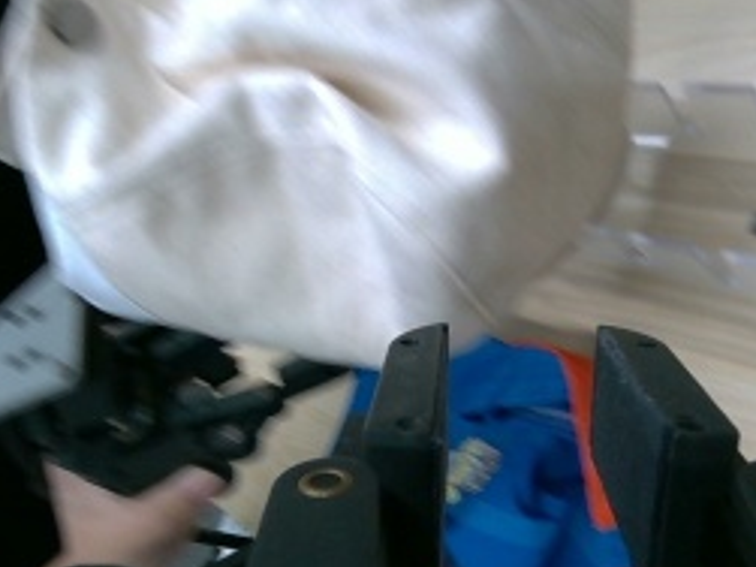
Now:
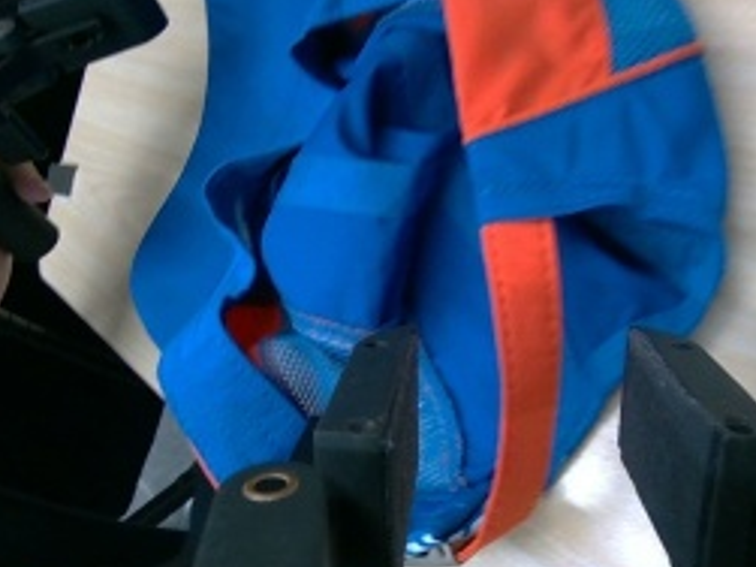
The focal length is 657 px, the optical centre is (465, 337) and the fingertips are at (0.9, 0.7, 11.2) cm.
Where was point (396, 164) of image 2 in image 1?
[547, 521]
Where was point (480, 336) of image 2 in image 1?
out of view
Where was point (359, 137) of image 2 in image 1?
[527, 503]
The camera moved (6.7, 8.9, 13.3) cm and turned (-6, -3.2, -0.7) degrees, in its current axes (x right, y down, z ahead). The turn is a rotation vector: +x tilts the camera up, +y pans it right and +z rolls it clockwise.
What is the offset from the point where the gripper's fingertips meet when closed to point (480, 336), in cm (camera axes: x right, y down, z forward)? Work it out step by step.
In image 1: out of view, so can't triangulate
Estimated depth ≈ 16.2 cm
Right of the camera = (x − centre x) × depth / focal length = (480 − 465) × 16.2 / 657 = 0.4 cm
Down from the camera = (y − centre y) × depth / focal length = (336 − 337) × 16.2 / 657 = 0.0 cm
Offset = (right, down, depth) − fingertips = (0.4, 0.0, 16.2) − (0.9, 0.7, 11.2) = (-0.5, -0.7, 5.0) cm
Between the fingers? no
